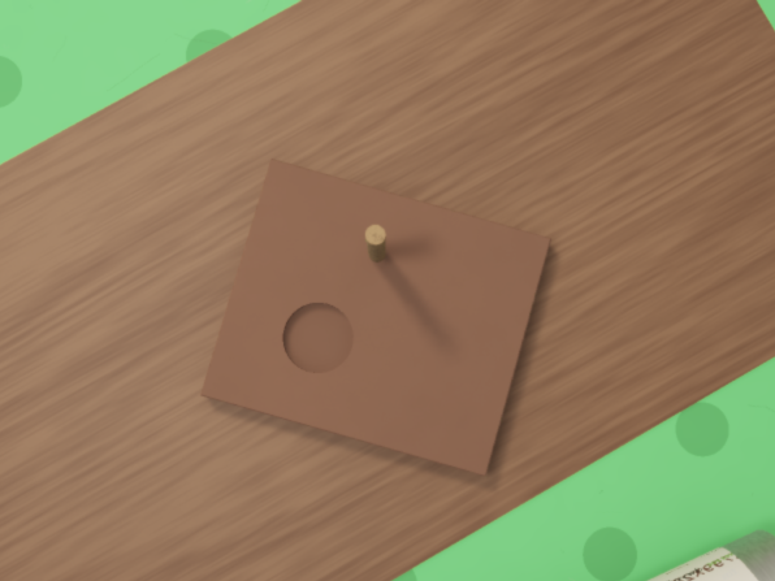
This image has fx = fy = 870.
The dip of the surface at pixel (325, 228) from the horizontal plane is 0 degrees.
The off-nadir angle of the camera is 5 degrees.
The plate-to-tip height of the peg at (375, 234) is 0.05 meters.
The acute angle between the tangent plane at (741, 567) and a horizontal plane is 66 degrees.
